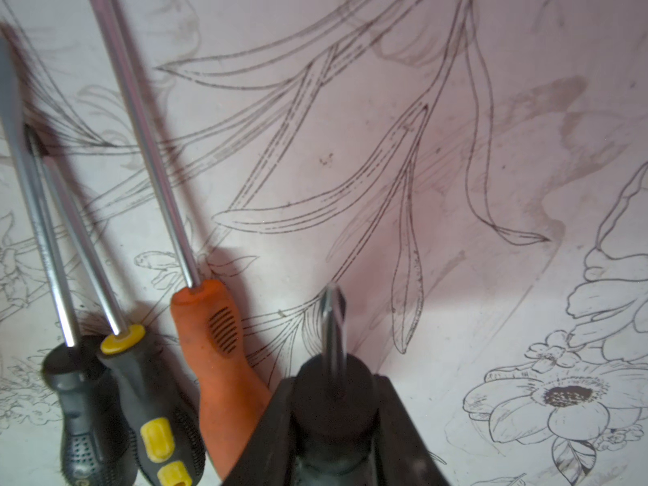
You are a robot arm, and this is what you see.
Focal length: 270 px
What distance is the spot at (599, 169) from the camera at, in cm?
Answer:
8.7 cm
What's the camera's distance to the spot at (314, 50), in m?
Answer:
0.078 m
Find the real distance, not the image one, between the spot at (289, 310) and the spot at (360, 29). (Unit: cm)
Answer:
9.5 cm
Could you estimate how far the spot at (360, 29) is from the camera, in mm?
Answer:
75 mm
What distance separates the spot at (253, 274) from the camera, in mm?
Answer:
109 mm
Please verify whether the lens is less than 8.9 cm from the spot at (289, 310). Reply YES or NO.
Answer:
NO
